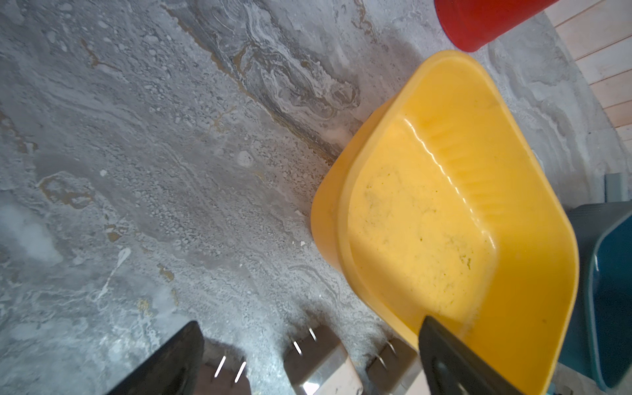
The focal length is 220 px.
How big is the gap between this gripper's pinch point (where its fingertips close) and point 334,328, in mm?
92

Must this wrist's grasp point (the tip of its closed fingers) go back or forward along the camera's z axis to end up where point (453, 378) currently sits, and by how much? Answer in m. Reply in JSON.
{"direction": "back", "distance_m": 0.023}

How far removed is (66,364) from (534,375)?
12.60 inches

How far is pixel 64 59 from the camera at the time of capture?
115mm

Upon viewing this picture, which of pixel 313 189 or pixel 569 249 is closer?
pixel 313 189

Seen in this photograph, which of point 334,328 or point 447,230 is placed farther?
point 447,230

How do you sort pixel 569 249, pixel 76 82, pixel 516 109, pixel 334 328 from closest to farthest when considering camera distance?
pixel 76 82
pixel 334 328
pixel 569 249
pixel 516 109

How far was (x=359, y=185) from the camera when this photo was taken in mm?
181

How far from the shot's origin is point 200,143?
0.457 ft

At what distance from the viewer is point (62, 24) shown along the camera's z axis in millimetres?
115

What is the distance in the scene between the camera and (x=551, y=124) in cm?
31.4

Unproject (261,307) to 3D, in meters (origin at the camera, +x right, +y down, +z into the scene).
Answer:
(-0.034, 0.068, 0.153)

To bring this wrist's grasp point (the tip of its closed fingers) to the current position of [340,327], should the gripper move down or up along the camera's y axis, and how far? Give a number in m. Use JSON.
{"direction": "down", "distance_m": 0.043}

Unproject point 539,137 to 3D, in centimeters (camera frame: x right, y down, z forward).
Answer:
(31.3, -8.3, 30.1)

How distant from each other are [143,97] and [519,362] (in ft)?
1.11

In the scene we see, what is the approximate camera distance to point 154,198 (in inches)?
5.11

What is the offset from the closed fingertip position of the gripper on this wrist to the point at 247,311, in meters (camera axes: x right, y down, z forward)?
(-0.043, 0.019, 0.054)

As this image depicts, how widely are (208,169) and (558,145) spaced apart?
0.47 m

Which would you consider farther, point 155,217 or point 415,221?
point 415,221

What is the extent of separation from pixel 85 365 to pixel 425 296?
0.809 feet

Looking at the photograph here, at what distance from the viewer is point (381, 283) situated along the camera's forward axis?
0.623 feet

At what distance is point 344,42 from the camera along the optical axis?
0.18m

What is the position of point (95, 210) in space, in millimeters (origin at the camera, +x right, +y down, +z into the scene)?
(-116, 4, 119)

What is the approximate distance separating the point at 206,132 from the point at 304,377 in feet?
0.52

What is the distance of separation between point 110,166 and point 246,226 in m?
0.08

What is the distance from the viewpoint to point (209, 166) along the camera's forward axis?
141 mm

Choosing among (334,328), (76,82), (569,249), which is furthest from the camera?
(569,249)
